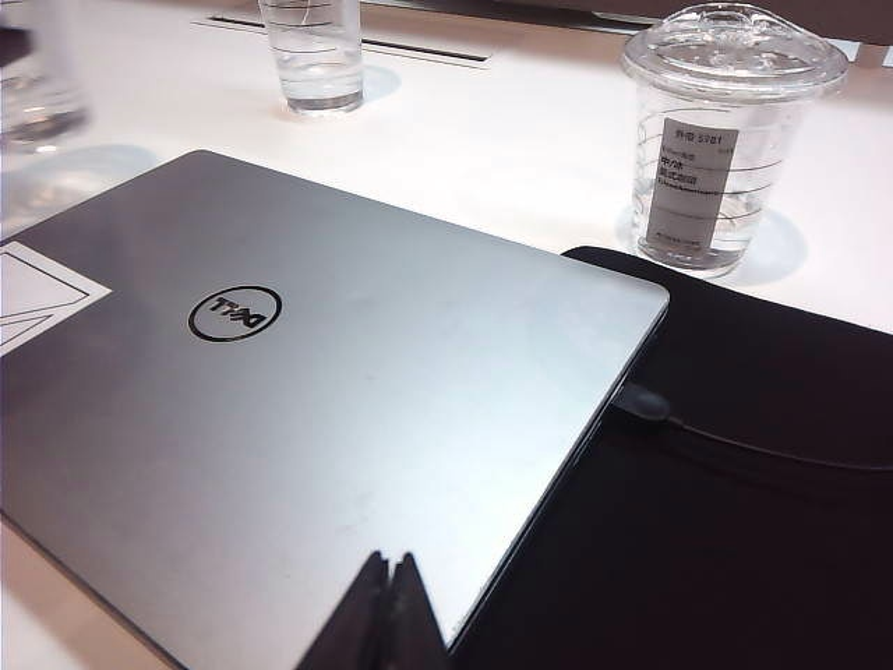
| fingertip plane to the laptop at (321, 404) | 128mm |
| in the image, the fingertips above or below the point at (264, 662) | above |
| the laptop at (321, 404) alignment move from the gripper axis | 44mm left / 67mm down |
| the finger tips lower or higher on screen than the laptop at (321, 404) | lower |
